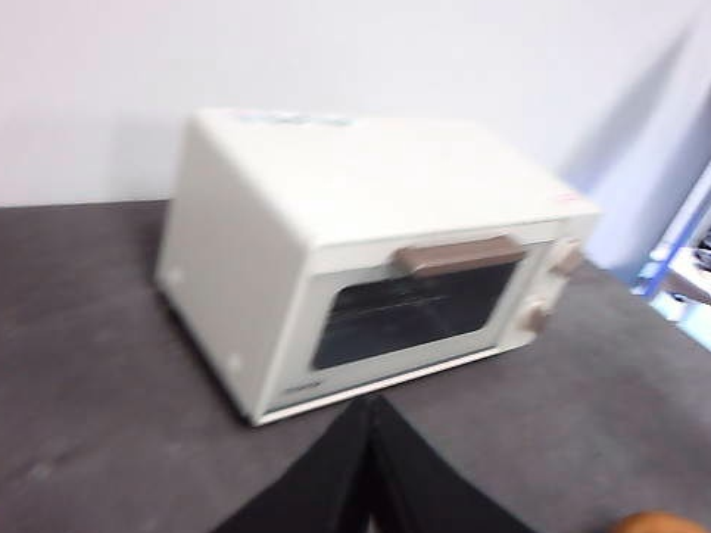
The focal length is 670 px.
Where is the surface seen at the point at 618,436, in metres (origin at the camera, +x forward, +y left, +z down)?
(0.705, -0.281, 0.181)

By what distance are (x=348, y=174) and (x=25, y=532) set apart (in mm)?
342

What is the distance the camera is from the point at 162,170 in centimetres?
81.4

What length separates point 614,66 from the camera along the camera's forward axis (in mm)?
1231

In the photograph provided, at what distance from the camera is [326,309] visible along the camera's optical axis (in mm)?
495

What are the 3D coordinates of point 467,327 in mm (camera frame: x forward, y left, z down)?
(653, -110, 60)

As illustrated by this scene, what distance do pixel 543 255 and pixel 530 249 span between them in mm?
28

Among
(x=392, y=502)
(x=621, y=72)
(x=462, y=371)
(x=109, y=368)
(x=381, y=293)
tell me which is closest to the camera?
(x=392, y=502)

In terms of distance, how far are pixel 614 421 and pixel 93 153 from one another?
64.5cm

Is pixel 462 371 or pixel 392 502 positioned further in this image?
pixel 462 371

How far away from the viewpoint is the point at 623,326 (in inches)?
36.04

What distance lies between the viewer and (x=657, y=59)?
1.302m

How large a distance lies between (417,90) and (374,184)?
0.474 metres

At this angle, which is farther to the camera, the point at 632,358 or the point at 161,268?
the point at 632,358

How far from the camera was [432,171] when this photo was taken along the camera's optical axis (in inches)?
23.96

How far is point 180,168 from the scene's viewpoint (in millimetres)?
580

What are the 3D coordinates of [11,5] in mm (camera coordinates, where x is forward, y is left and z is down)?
(622, 312, -237)

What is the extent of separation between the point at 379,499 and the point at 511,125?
1118mm

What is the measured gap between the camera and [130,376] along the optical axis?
0.578m

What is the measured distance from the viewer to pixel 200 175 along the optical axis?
1.814 feet

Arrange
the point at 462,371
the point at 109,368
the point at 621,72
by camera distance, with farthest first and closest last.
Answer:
the point at 621,72 > the point at 462,371 > the point at 109,368

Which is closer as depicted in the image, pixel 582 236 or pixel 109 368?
pixel 109 368

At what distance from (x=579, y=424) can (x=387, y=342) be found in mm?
262
